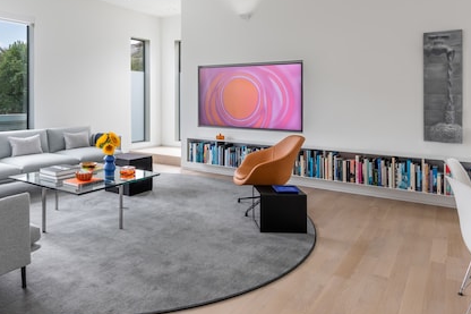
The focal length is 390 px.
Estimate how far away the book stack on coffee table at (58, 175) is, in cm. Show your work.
Opposite edges: (38, 173), (76, 173)
Real size ≈ 37.6 cm
Size in pixels = 76 − 38 = 38 px
Distance = focal length × real size / size in pixels = 390 × 37.6 / 38 = 385.9 cm
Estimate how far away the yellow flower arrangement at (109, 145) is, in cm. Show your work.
Opposite edges: (95, 144), (120, 143)
Real size ≈ 26.8 cm
Size in pixels = √((120 − 95)² + (144 − 143)²) = 25 px
Distance = focal length × real size / size in pixels = 390 × 26.8 / 25 = 418.1 cm
